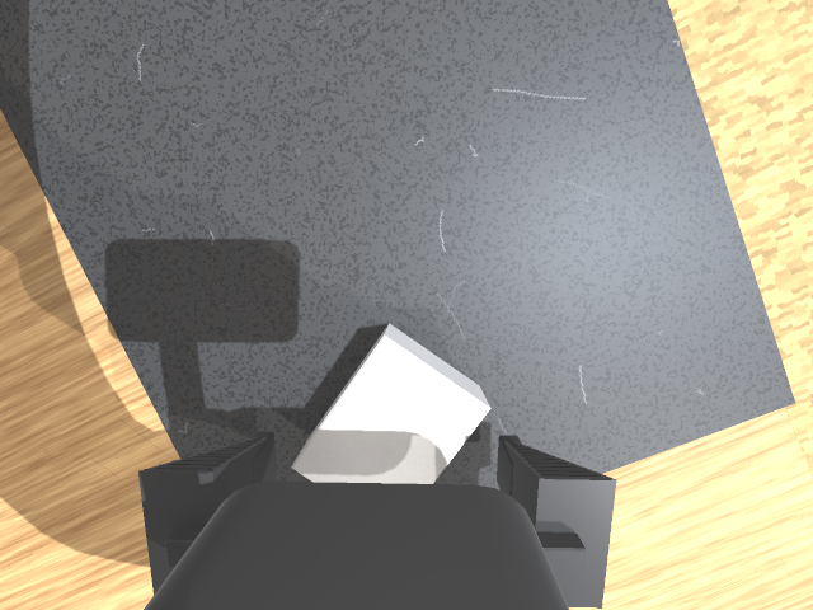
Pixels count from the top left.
To aim at the box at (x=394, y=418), where should the TCP go, across and up or down?
Answer: 0.2 inches to the right, 0.9 inches up.
How far to the left or right of where the gripper is pointing is the surface at (x=1, y=254)?
Answer: 6.7 inches to the left.
What is the lateral distance, with direction, from the gripper tips to the surface at (x=790, y=539)?
Answer: 7.2 inches to the right.
How far forward of the tool tip is the surface at (x=1, y=254), along the tool axis?
Answer: 0.8 inches.
Is it a move to the right to line the TCP up with the surface at (x=609, y=112)?
Answer: Yes.
In the wrist camera image, does the gripper need to move up or down to point straight at the surface at (x=1, y=254)?
Answer: Up.
Find the gripper-frame vertical offset from the pointing axis to the surface at (x=790, y=539).
Answer: 1.9 inches down.
